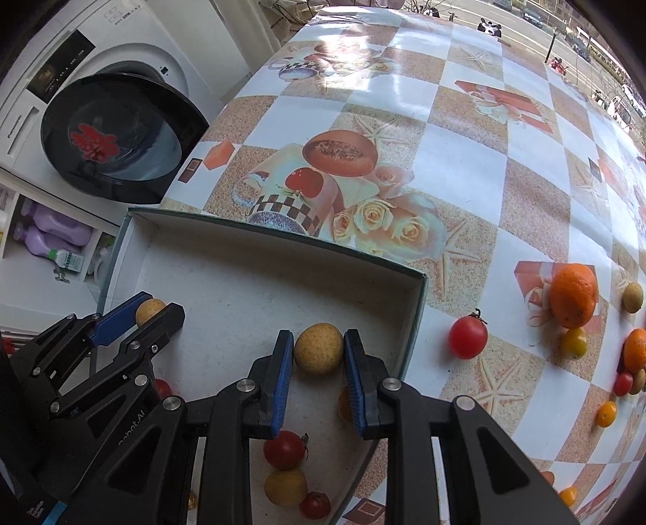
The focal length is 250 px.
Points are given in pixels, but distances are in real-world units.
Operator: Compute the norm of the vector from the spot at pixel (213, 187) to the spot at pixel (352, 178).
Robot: 4.2 inches
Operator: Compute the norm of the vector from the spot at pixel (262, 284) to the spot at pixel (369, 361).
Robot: 3.1 inches
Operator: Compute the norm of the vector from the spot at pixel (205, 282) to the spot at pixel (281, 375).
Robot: 3.8 inches
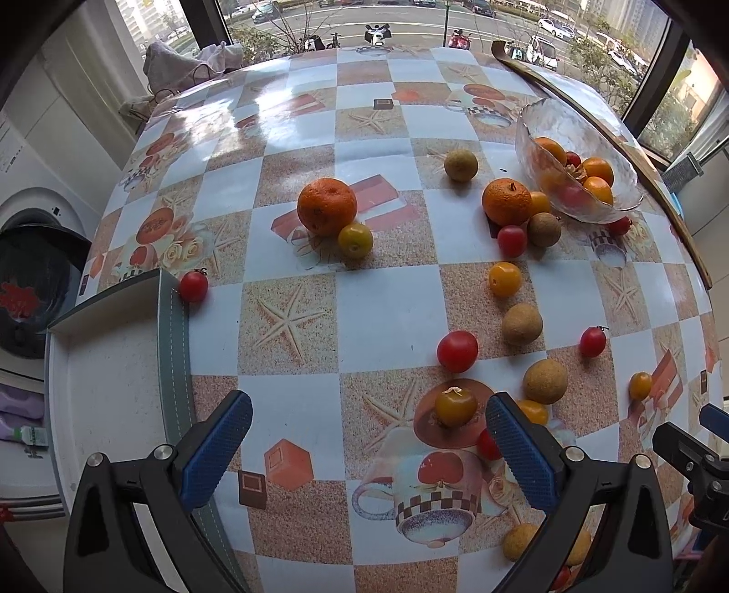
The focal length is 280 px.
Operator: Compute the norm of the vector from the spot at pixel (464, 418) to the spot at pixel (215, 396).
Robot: 5.9 inches
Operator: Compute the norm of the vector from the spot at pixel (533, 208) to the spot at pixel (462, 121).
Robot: 5.1 inches
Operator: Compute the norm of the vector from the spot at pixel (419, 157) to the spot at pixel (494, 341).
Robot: 6.2 inches
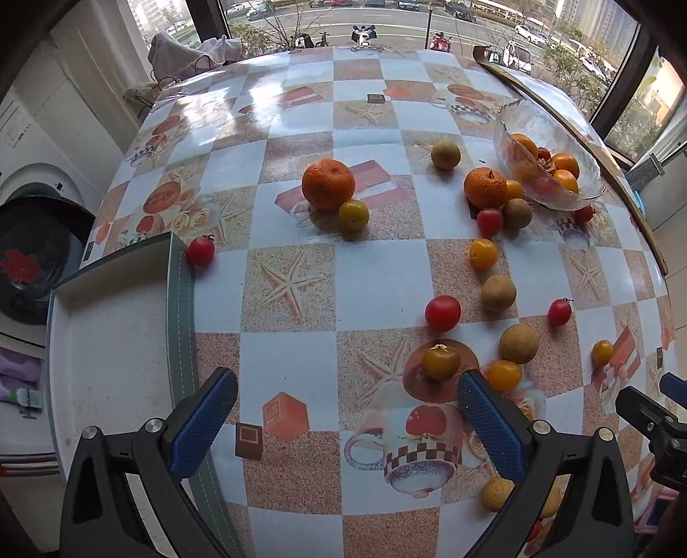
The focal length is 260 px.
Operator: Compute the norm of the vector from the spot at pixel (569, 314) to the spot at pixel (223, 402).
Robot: 8.8 inches
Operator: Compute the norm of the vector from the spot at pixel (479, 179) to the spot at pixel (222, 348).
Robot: 8.8 inches
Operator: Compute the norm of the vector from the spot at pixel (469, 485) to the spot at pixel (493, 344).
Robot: 4.0 inches
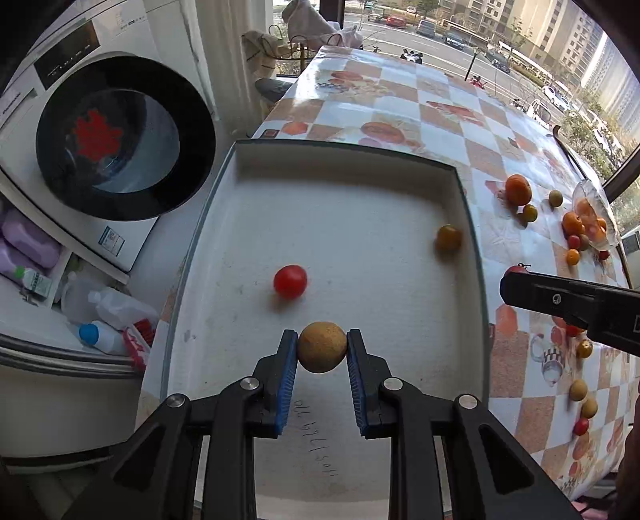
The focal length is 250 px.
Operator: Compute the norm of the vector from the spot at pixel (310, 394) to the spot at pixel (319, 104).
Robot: 12.9 inches
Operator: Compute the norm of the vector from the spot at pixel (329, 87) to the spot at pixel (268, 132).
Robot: 5.5 inches
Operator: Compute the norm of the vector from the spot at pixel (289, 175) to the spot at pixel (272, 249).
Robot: 3.1 inches
